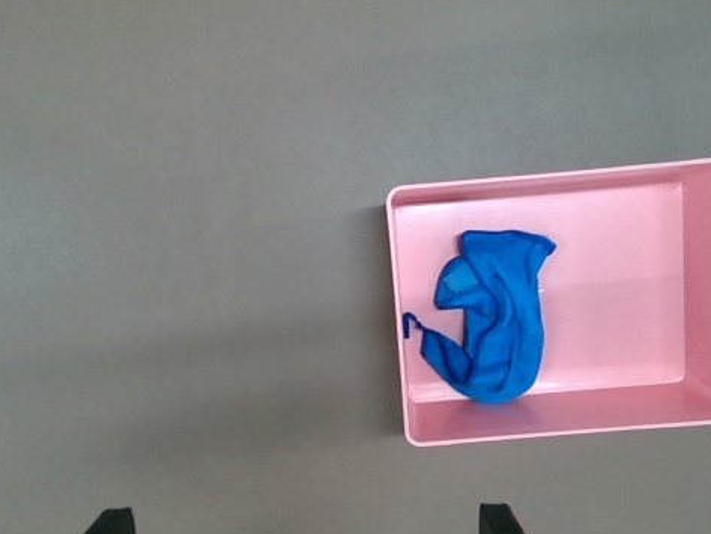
Measured from the camera, the surface at [220, 194] is 0.620 metres away.
The depth of the surface at [579, 333] is 0.622 metres.
The distance between the camera and the bin at [570, 179] comes out to 0.549 metres.
